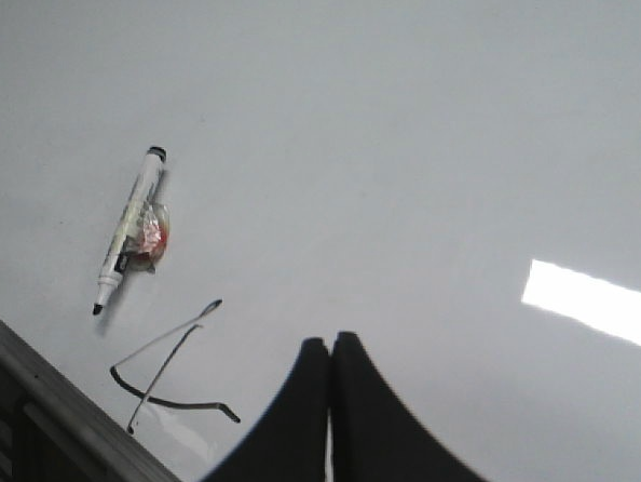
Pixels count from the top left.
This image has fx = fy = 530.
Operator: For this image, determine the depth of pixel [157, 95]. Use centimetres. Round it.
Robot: About 48 cm
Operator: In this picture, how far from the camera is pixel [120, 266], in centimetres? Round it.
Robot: About 37 cm
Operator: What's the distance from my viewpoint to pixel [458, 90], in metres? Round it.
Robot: About 0.37 m
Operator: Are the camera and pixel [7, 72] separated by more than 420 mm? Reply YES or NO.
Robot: YES
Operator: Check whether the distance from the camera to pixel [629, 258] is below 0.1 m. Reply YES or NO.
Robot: NO
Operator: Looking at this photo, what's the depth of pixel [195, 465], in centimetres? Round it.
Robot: About 30 cm
